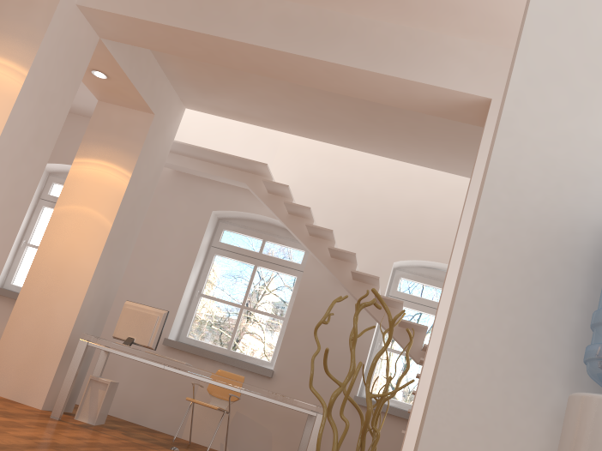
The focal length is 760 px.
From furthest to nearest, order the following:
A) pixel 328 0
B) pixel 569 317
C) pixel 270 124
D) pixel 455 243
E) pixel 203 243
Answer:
1. pixel 203 243
2. pixel 270 124
3. pixel 328 0
4. pixel 455 243
5. pixel 569 317

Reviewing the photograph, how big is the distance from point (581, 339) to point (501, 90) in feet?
10.4

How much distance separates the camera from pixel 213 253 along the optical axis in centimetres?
953

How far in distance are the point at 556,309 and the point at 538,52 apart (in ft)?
2.86

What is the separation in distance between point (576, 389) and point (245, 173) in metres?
6.70

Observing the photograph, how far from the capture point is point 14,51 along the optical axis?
5411 mm

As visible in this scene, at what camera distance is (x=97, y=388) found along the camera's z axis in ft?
23.4

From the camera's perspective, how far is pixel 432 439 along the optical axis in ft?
7.38

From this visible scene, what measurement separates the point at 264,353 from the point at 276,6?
6.40 meters

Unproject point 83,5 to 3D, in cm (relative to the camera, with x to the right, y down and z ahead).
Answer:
(-163, -165, 569)

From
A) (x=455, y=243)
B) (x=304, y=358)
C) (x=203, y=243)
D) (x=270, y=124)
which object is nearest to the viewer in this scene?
(x=455, y=243)

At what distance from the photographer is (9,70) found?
211 inches

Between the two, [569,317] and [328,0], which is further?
[328,0]

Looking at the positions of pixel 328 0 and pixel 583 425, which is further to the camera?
pixel 328 0

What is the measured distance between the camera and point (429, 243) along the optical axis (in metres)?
8.93

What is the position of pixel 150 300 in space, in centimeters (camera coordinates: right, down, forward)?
(-179, 89, 912)

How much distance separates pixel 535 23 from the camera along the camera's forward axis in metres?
2.57

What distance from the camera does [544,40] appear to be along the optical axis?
2553 millimetres

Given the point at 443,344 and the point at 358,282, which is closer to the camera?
the point at 443,344

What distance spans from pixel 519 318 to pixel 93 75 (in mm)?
5665

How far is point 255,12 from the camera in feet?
18.1

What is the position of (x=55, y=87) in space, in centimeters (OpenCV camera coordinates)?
(-185, -104, 574)

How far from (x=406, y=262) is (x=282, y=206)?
5.49 ft
